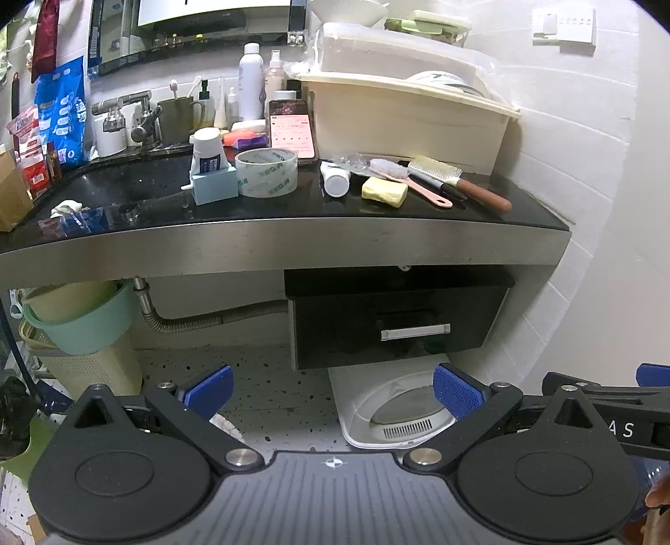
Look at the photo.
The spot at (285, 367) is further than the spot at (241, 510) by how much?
I'd say 105.8 cm.
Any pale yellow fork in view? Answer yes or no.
No
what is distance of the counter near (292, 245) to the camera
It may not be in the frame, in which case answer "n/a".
The counter near (292, 245) sits about 34.6 cm away.
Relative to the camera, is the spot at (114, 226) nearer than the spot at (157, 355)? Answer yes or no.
Yes
